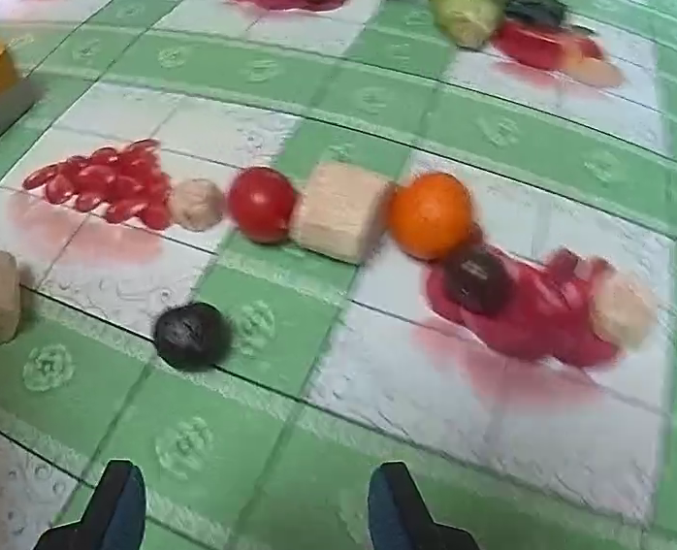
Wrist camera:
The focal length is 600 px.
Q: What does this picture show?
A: A robot gripper is over a table with a patterned cloth, where small round objects and a pale wooden block are lined up in a row.
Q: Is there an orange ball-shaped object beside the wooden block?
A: Yes, right beside it
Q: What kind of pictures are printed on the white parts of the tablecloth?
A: Red fruit
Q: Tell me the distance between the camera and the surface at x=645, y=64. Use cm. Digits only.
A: 34.7
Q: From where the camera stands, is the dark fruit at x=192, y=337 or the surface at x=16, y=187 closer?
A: dark fruit at x=192, y=337
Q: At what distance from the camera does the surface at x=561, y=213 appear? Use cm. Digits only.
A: 26.1
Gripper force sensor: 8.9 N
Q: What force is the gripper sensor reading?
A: 8.9 N
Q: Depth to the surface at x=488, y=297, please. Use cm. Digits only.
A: 21.7
